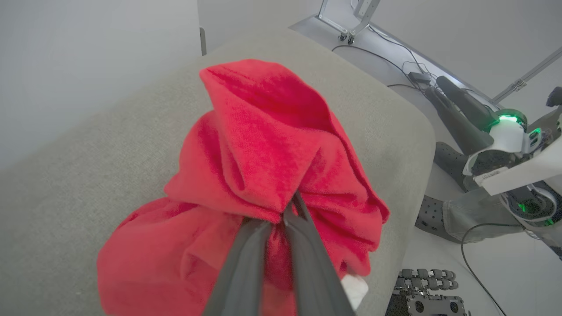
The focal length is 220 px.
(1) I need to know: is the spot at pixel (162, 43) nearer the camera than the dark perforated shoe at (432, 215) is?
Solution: yes
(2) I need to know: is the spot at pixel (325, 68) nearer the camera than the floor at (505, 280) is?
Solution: yes
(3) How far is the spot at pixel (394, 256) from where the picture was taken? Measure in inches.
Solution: approx. 12.0 in
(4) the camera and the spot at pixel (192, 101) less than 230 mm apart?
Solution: no
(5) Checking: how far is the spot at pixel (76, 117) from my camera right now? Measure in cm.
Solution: approx. 42.5 cm
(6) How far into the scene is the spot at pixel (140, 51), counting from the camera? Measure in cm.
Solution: approx. 46.8 cm
